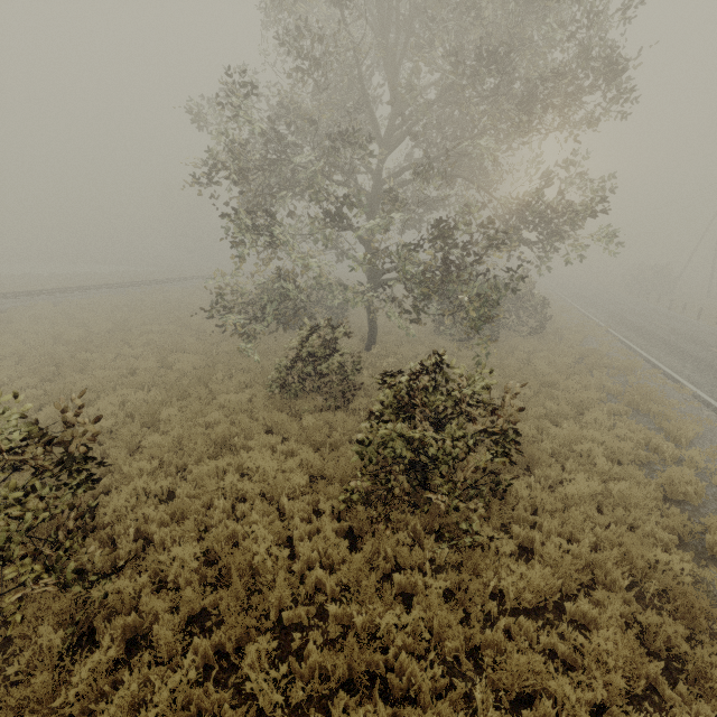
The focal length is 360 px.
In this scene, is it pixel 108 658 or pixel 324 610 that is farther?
pixel 324 610

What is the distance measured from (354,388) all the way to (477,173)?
12798 millimetres

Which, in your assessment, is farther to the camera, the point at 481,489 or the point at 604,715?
the point at 481,489

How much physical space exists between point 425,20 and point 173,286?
2793cm

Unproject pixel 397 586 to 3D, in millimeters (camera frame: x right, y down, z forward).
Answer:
(587, 3460, 5441)

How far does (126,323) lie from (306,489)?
16.7 metres

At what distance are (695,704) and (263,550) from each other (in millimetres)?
5670

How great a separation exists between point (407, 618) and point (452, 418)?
9.64ft

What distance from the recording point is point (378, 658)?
4.46 m

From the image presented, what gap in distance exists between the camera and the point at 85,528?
5.62 meters

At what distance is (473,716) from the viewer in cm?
409

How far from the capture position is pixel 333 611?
495 centimetres

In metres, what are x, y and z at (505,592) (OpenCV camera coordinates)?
(2.17, 3.43, 5.27)

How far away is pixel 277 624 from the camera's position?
4984mm

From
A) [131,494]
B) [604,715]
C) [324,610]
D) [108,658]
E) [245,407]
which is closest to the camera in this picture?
[604,715]

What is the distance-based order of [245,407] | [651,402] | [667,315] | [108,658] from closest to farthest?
[108,658], [245,407], [651,402], [667,315]

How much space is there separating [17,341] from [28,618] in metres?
15.9

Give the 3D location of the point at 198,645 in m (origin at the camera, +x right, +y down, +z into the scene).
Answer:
(-1.99, 3.58, 4.47)

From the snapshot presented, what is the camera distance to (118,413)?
389 inches

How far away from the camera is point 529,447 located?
27.7 ft

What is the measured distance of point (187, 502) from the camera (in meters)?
6.51

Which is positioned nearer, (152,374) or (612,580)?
(612,580)

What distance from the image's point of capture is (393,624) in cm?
502
